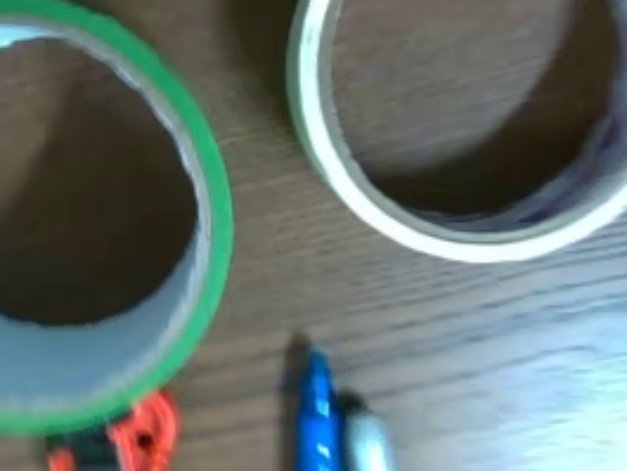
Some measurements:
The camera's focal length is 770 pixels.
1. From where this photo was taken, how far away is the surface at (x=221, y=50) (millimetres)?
194 millimetres
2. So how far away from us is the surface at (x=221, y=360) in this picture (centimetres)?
21.1 centimetres
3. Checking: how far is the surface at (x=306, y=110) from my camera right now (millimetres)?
176 millimetres
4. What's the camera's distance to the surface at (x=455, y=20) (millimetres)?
201 millimetres
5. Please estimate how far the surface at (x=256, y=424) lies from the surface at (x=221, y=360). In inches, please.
0.9 inches
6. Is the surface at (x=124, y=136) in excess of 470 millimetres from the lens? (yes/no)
no
